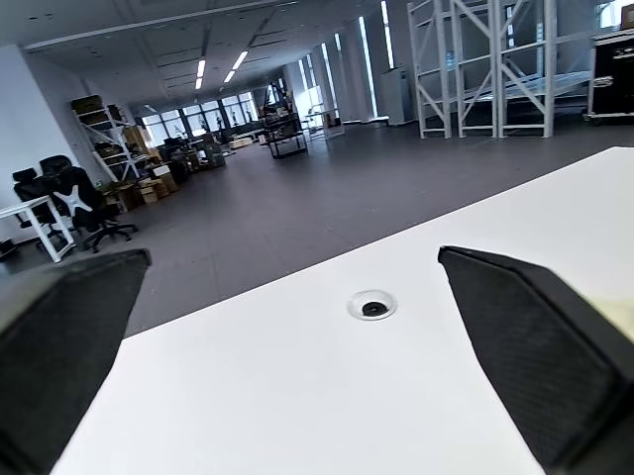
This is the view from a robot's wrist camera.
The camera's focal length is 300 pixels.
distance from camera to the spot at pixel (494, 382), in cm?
7.3 cm
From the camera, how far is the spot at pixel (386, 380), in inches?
12.1 in
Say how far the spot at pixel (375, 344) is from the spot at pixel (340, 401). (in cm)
8.1 cm
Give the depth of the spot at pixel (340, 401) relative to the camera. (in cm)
29.6 cm
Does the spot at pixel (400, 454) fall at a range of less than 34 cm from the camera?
Yes
